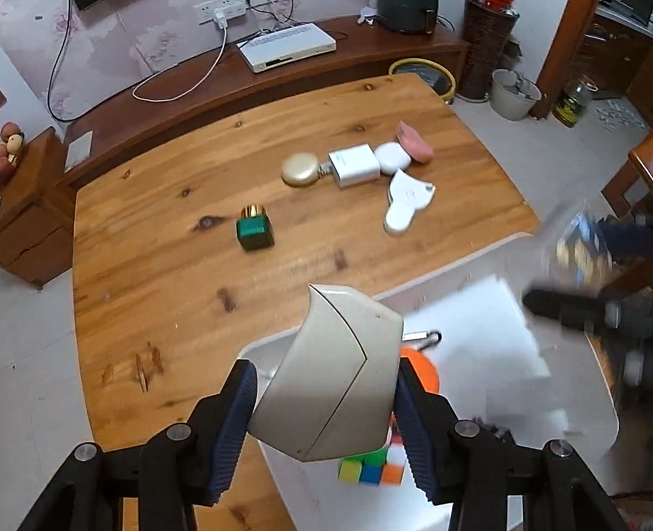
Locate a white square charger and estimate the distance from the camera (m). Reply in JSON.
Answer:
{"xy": [353, 167], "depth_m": 0.394}

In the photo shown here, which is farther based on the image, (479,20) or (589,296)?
(479,20)

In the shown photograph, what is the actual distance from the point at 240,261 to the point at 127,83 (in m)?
1.261

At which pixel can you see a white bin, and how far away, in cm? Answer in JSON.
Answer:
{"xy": [479, 348], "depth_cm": 32.1}

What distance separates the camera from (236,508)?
0.262m

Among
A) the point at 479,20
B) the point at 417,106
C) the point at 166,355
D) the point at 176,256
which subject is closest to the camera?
the point at 166,355

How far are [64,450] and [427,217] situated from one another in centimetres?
141.5

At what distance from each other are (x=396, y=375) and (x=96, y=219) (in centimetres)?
50.9

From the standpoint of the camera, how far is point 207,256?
382 millimetres

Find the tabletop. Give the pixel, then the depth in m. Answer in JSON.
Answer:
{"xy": [167, 266], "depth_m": 0.379}

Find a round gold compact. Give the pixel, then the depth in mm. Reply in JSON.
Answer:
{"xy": [301, 169], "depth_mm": 408}

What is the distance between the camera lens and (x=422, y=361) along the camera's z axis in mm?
283

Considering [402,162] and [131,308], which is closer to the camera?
[131,308]

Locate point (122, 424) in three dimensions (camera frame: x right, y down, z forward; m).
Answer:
(-0.238, 0.183, 0.297)

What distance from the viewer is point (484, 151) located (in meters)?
0.440

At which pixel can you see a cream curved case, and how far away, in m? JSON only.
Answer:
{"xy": [333, 380], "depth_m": 0.093}

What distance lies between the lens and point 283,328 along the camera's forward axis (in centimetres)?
34.2

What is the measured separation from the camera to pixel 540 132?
1.334m

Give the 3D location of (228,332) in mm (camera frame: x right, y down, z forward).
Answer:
(-107, 72, 342)

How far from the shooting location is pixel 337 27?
3.710 feet

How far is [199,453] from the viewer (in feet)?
0.212

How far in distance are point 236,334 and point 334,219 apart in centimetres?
17.6

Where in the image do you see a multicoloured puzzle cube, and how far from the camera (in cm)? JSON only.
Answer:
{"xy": [373, 466], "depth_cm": 23.3}
